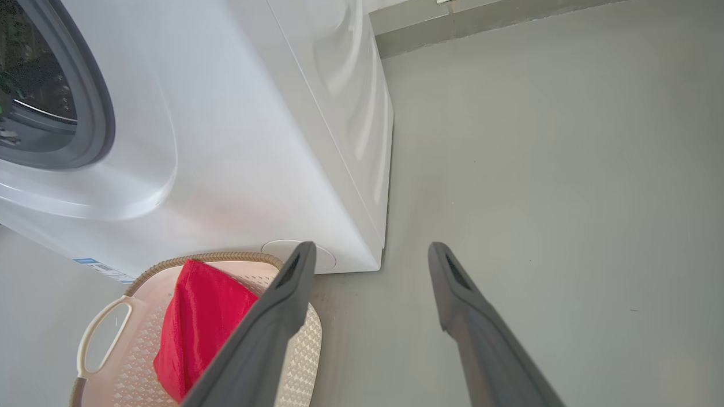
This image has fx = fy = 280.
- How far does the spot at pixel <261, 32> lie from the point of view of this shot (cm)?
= 21.0
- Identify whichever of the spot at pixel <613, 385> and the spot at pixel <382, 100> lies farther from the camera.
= spot at pixel <382, 100>
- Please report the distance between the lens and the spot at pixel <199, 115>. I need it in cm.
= 23.9
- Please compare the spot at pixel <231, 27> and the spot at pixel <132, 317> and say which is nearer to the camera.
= spot at pixel <231, 27>
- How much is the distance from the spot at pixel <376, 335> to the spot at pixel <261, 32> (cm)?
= 38.7
